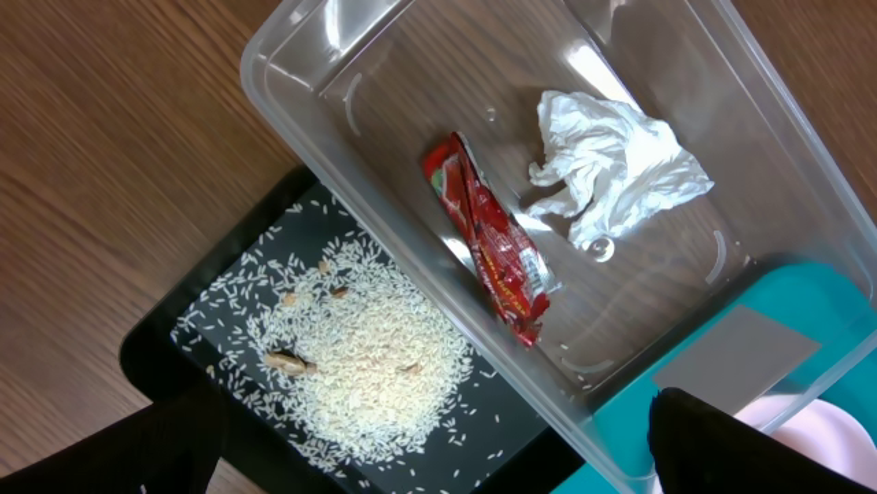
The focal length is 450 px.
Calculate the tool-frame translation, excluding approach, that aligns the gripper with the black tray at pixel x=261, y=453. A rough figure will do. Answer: The in-plane displacement from the gripper axis to the black tray at pixel x=261, y=453 amounts to 13 cm to the left and 20 cm down.
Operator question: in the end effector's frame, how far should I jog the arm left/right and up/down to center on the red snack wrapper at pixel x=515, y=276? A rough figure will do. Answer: Aligning the claw with the red snack wrapper at pixel x=515, y=276 in gripper coordinates takes 5 cm to the right and 7 cm down.
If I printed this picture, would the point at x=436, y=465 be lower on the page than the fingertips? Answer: Yes.
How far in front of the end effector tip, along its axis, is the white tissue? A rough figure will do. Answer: Only counting the approach direction, the white tissue is forward of the fingertip plane by 18 cm.
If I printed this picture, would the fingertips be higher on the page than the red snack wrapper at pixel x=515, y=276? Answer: No.
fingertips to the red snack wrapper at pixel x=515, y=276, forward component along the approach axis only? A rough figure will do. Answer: The approach-axis offset between the TCP and the red snack wrapper is 18 cm.
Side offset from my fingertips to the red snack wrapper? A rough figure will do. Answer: The lateral offset of the red snack wrapper from the gripper fingertips is 5 cm to the right.
